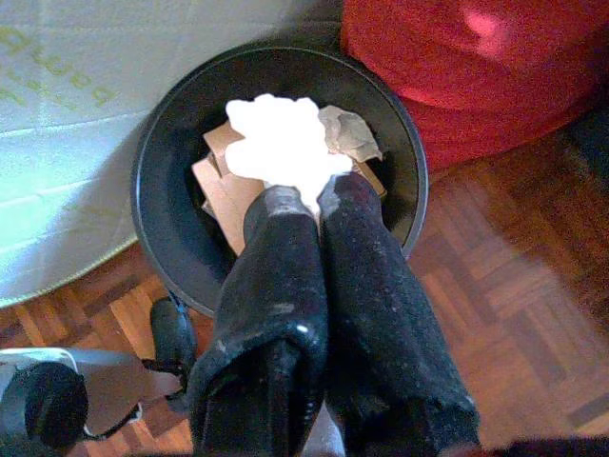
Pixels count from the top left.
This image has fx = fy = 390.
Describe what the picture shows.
A dark gripper holds a bright white item over a round black bin with pieces of cardboard and crumpled paper in it, standing on a wooden parquet floor between a white mattress-like item and some red fabric.
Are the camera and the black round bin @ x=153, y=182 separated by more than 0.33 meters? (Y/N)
Y
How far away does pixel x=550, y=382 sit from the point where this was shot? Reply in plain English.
The camera is separated from pixel x=550, y=382 by 0.623 meters.
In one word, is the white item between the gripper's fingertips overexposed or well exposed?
Overexposed
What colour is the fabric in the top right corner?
Bright red
